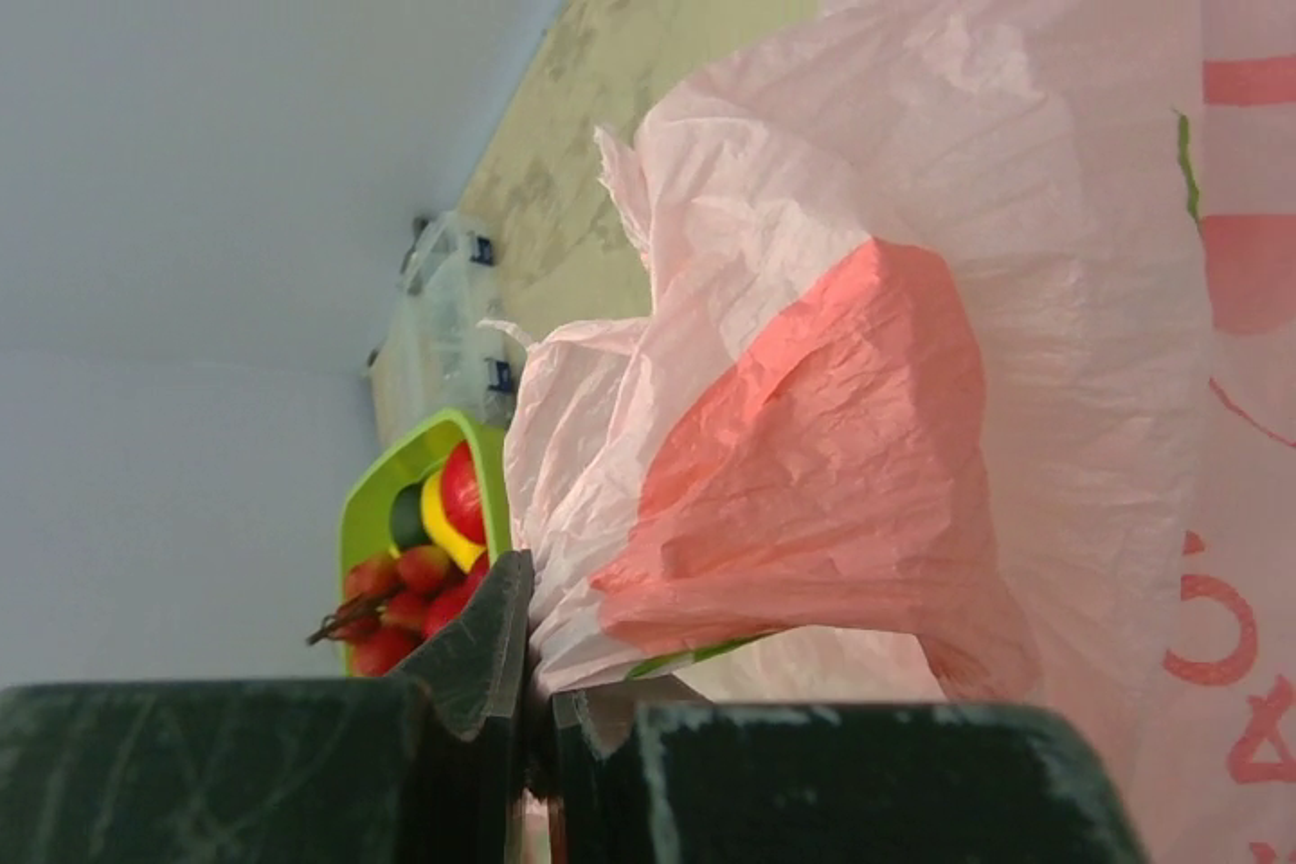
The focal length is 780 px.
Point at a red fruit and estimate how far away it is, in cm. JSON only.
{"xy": [461, 486], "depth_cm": 53.7}
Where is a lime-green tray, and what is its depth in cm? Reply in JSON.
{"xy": [418, 454], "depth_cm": 64.1}
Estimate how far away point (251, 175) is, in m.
0.713
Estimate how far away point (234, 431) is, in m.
0.928
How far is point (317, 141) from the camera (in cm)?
69.2
